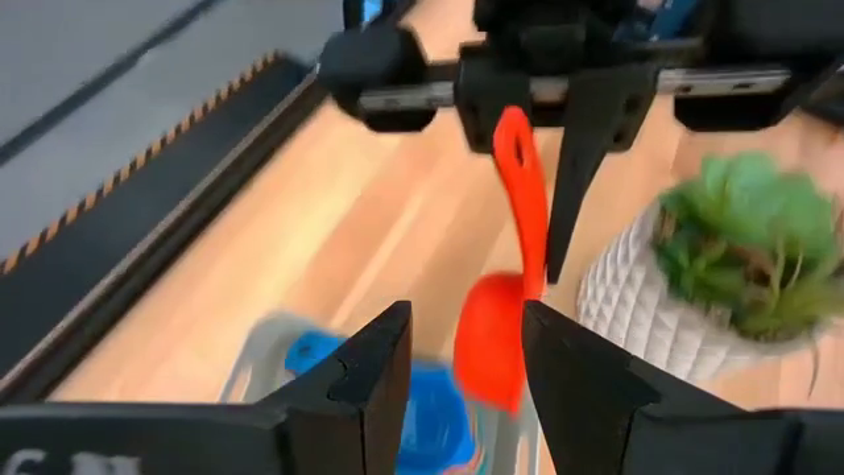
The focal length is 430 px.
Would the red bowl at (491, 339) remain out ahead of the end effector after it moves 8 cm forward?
No

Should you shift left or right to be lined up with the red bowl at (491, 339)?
Right

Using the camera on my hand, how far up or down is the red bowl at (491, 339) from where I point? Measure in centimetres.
4.1 cm down

